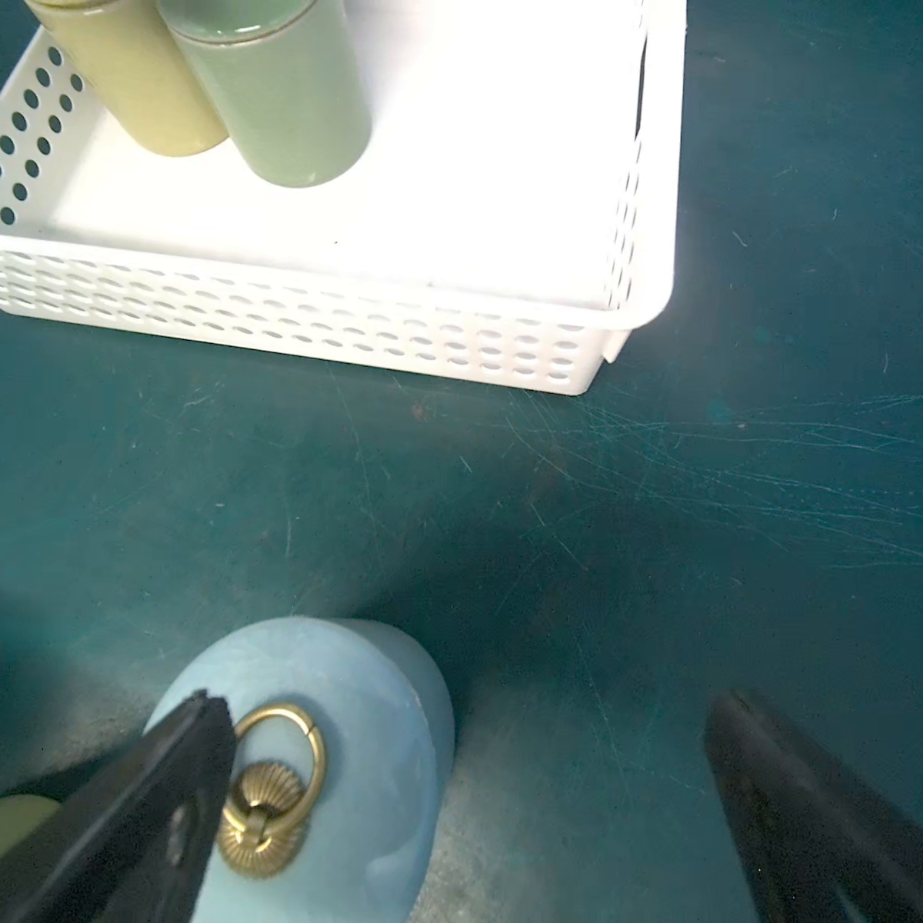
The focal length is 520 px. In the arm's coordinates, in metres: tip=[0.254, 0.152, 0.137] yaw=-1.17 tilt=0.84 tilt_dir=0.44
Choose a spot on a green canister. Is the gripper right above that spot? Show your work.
Green canister: at (268, 52)
Where the gripper would land: (476, 695)
Offset right in the picture ≈ -0.088 m
Offset up in the picture ≈ 0.243 m
Picture right, in the arm's axes = (cos(yaw), sin(yaw)) = (cos(-1.17), sin(-1.17)) = (0.390, -0.921)
Picture up, in the arm's axes = (-sin(yaw), cos(yaw)) = (0.921, 0.390)
Move = offset right × picture right + offset up × picture up = -0.088 × (0.390, -0.921) + 0.243 × (0.921, 0.390) = (0.189, 0.176) m
Goal = tip + move = (0.254, 0.152) + (0.189, 0.176) = (0.443, 0.328) m
Distance to move = √(0.189² + 0.176²) = 0.258 m
Lined up (within 0.02 m)? 0.258 ≥ 0.02, so no
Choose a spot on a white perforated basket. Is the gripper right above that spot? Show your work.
White perforated basket: at (478, 258)
Where the gripper would land: (476, 695)
Offset right in the picture ≈ 0.002 m
Offset up in the picture ≈ 0.205 m
Picture right, in the arm's axes = (cos(yaw), sin(yaw)) = (cos(-1.17), sin(-1.17)) = (0.390, -0.921)
Picture up, in the arm's axes = (-sin(yaw), cos(yaw)) = (0.921, 0.390)
Move = offset right × picture right + offset up × picture up = 0.002 × (0.390, -0.921) + 0.205 × (0.921, 0.390) = (0.190, 0.078) m
Goal = tip + move = (0.254, 0.152) + (0.190, 0.078) = (0.444, 0.230) m
Distance to move = √(0.190² + 0.078²) = 0.205 m
Lined up (within 0.02 m)? 0.205 ≥ 0.02, so no
